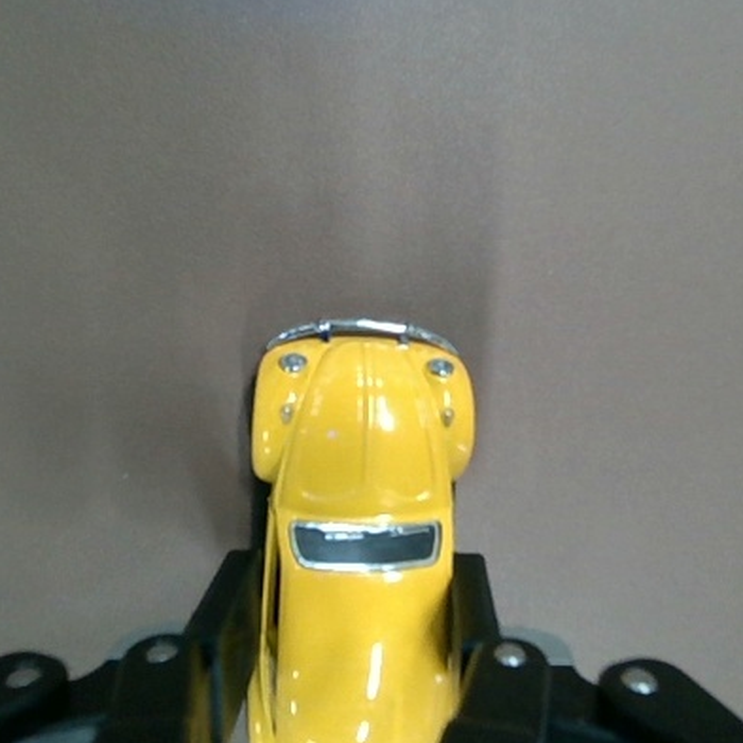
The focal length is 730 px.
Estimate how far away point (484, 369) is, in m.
0.168
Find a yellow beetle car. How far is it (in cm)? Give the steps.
Location: (362, 405)
Edges: (265, 548), (452, 550)
Apparent size = sqrt((452 - 265)**2 + (550 - 548)**2) = 187 px
Physical size ~ 3.6 cm
Depth = focal length * physical size / apparent size = 730 * 3.6 / 187 = 14.1 cm
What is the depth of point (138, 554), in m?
0.161
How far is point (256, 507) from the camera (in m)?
0.164
